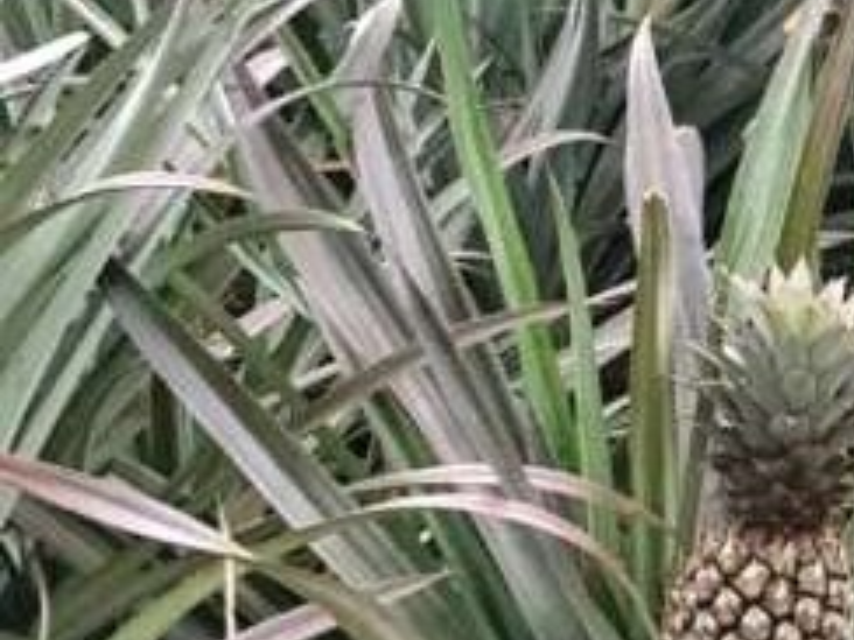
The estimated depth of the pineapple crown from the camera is 2.19 m.
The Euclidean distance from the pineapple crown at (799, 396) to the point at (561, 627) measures 0.21 m.
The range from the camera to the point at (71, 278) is 2.28 m.
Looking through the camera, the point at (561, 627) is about 2.27 m away.
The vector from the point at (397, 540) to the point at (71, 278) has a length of 0.25 m.
